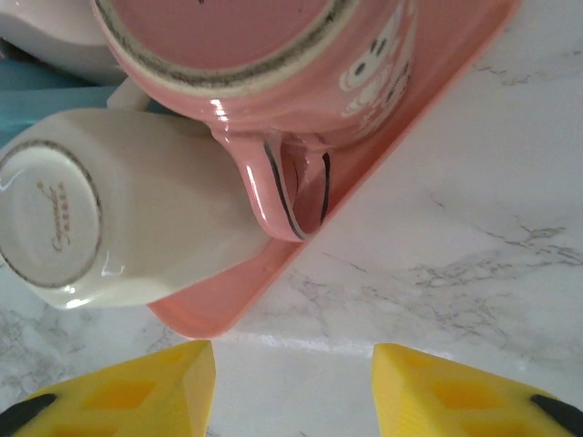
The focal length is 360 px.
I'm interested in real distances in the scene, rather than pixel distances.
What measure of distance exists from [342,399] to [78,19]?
0.23 metres

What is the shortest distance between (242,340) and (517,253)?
0.16 m

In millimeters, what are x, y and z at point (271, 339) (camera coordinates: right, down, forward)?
(-12, 72, 218)

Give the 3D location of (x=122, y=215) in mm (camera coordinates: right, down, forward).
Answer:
(-52, -2, 109)

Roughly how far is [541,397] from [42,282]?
0.423ft

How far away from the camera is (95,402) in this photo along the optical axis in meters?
0.07

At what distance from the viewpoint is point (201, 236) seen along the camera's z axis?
5.33 inches

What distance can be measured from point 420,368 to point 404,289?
0.12 meters

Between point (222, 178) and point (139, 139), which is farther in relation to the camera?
point (222, 178)

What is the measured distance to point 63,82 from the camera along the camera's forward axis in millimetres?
161

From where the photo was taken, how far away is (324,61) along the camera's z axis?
0.254 feet

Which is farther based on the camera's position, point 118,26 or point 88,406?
point 118,26

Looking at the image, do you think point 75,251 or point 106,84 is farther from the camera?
point 106,84

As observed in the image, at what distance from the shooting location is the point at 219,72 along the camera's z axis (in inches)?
3.15

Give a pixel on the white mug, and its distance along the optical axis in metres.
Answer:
(137, 218), 0.114 metres

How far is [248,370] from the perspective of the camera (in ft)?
0.74

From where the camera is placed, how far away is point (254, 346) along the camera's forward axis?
0.729ft

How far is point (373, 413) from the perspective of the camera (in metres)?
0.21
